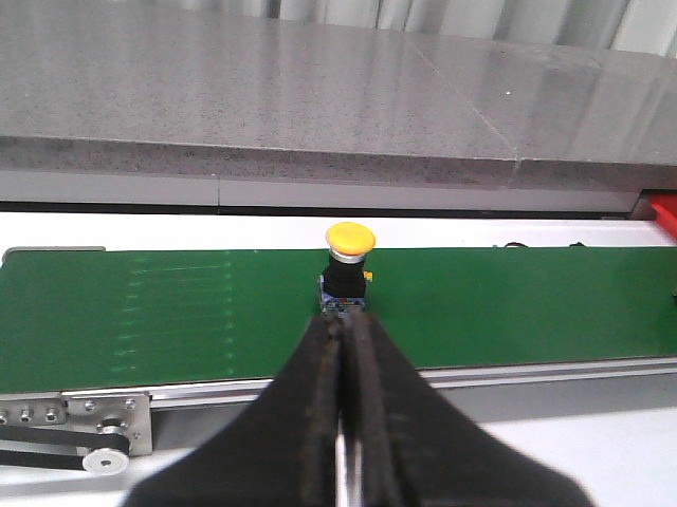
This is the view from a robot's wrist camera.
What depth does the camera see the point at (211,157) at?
Approximately 0.597 meters.
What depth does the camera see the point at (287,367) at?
Approximately 0.093 meters.
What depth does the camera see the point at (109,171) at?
Approximately 0.588 meters.
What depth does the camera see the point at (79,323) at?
Approximately 0.381 meters.
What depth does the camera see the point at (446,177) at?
Approximately 0.661 meters.
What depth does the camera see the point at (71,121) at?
Approximately 0.588 meters.
